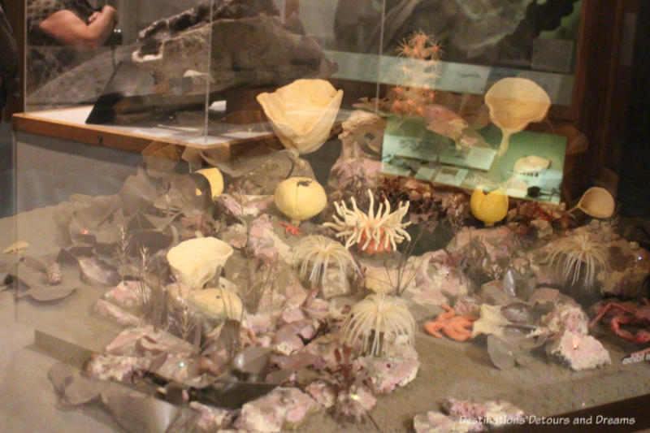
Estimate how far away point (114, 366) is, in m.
1.25
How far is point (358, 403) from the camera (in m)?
1.25
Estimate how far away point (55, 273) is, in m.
1.59
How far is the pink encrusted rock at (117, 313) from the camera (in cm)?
144.1
